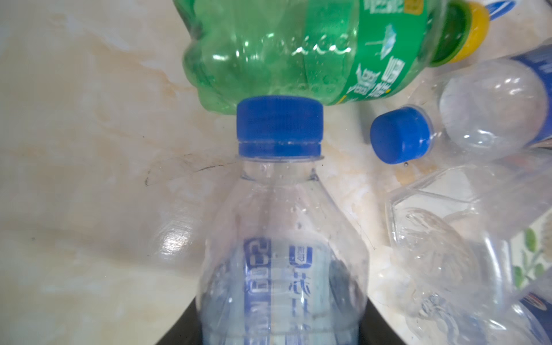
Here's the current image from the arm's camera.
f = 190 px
Please find the distance between the dimpled green bottle and the gripper's fingertips. Report lengths in cm.
9.8
